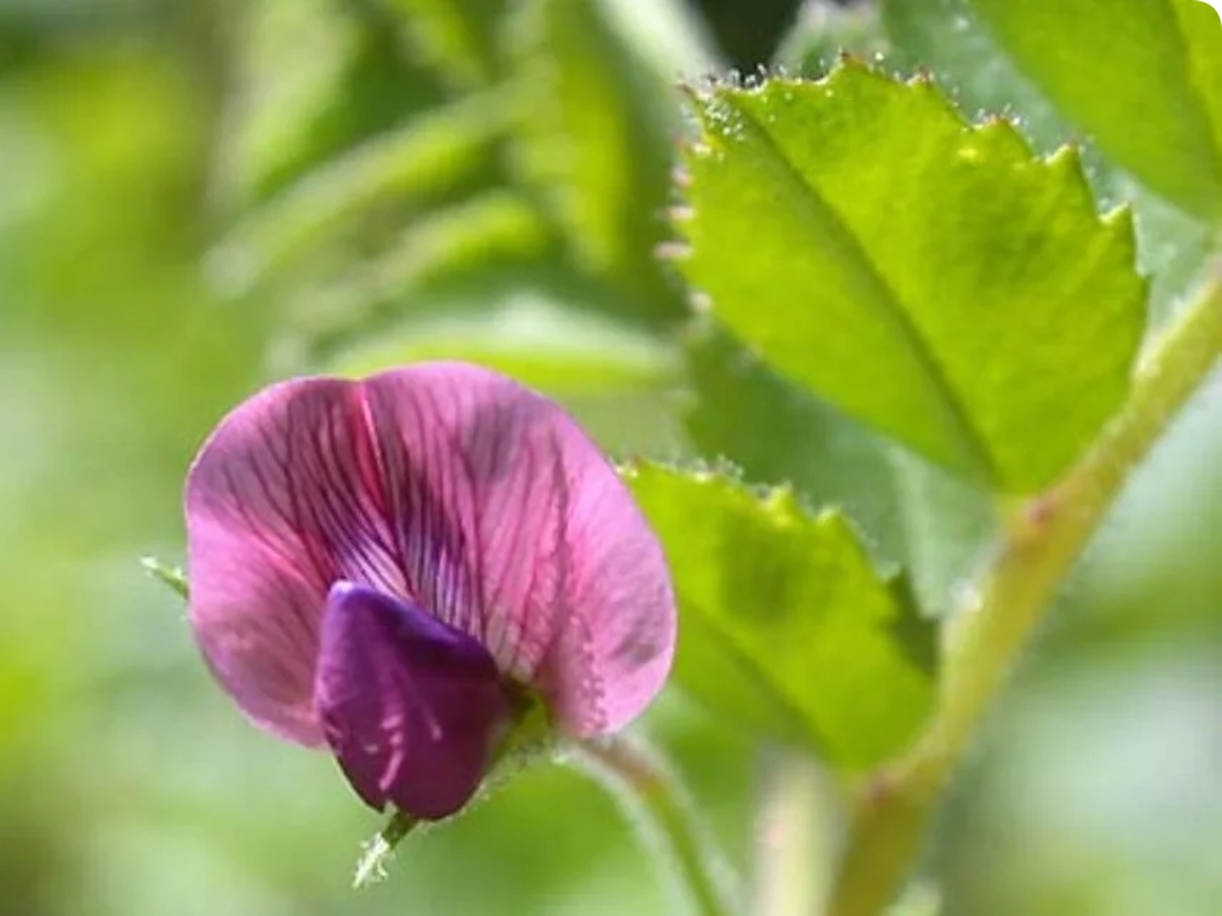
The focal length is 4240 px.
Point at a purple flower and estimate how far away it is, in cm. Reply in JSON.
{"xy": [422, 575], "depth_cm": 8.7}
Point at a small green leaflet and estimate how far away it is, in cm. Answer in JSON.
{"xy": [913, 267], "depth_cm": 9.6}
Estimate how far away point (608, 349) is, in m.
0.121
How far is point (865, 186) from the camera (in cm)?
9.4
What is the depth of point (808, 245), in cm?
9.7
